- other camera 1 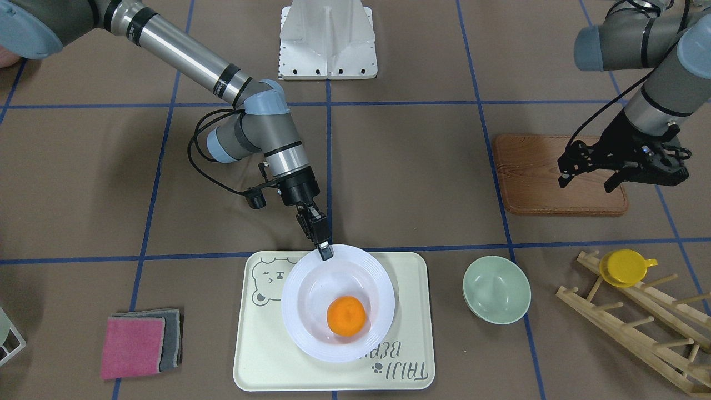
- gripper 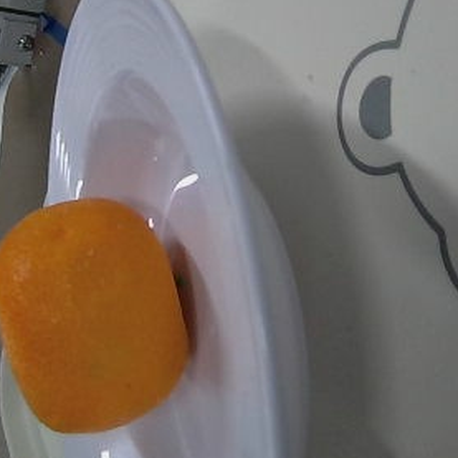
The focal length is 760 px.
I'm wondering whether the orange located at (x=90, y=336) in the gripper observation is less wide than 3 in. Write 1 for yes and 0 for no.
1

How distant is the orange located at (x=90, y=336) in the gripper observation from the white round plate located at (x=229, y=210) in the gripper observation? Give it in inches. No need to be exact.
Just about 3 in.

